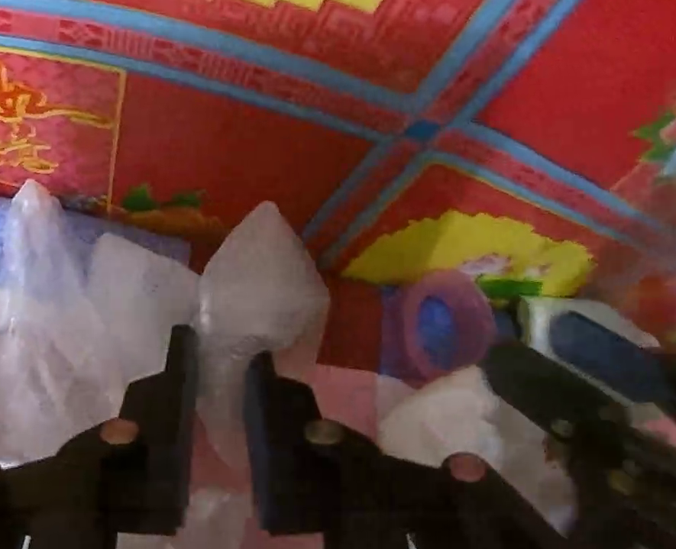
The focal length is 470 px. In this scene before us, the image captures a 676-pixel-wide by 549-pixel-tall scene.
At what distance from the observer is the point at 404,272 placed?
158mm

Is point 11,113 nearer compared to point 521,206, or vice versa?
point 11,113

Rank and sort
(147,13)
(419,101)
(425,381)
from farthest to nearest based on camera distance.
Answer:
(425,381) → (419,101) → (147,13)

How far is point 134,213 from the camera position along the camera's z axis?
4.83 inches

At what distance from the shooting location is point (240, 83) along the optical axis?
0.082m

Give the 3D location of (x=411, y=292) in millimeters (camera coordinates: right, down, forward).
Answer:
(26, 6, 166)

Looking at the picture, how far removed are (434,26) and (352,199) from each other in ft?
0.180

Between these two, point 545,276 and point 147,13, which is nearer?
point 147,13

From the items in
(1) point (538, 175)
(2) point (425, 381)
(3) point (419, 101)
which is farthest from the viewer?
(2) point (425, 381)

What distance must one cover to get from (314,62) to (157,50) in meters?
0.029

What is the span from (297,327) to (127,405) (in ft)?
0.177

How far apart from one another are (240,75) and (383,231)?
0.065 m

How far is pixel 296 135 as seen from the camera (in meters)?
0.097

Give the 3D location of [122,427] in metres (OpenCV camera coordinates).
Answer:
(-0.037, 0.028, 0.074)

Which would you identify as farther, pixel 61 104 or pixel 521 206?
pixel 521 206

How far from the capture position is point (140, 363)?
11.2 centimetres

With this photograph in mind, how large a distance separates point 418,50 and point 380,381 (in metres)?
0.107

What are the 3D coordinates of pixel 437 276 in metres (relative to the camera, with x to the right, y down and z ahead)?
(0.034, 0.001, 0.158)

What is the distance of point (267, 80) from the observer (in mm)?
82

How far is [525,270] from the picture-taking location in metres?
0.158

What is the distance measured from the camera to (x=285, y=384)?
3.90 inches

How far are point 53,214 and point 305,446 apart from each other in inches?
3.68

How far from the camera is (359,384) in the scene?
150 millimetres
